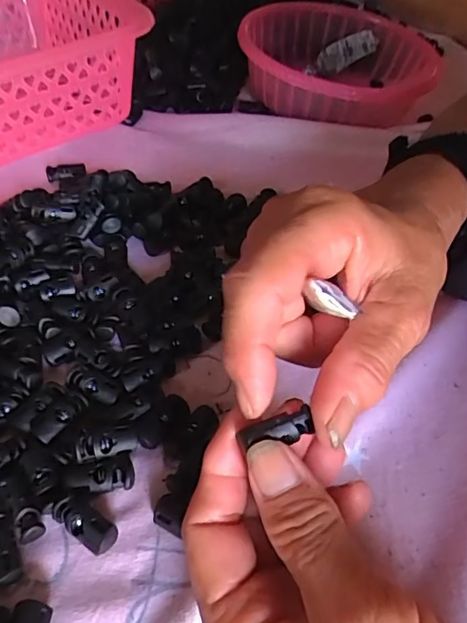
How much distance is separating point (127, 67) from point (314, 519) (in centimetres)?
32.5

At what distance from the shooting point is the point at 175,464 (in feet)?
0.752

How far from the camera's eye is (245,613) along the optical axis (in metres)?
0.150

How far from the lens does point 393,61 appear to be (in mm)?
470

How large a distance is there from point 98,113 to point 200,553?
313 mm

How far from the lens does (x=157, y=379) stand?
25.4cm

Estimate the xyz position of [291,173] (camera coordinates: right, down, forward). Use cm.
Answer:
(4.4, -10.4, 38.4)

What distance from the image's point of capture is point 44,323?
26.6 centimetres

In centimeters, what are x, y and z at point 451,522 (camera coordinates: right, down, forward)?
(9.4, 9.1, 21.4)

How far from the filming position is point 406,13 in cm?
58.8

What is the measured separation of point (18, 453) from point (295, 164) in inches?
11.00

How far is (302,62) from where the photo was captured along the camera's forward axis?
496 mm

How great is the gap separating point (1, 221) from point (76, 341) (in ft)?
0.315

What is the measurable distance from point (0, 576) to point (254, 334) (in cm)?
13.4

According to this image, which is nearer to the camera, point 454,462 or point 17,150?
point 454,462

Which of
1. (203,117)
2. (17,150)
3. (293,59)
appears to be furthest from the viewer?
(293,59)

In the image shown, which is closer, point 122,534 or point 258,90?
point 122,534

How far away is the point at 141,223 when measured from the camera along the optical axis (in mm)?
321

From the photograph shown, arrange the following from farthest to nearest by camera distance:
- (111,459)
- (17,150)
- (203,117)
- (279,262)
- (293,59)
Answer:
(293,59) → (203,117) → (17,150) → (111,459) → (279,262)

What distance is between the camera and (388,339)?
0.595 ft

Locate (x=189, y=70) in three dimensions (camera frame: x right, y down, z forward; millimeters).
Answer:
(-38, -211, 446)

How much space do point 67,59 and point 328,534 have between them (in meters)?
0.316

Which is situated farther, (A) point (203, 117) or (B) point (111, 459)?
(A) point (203, 117)
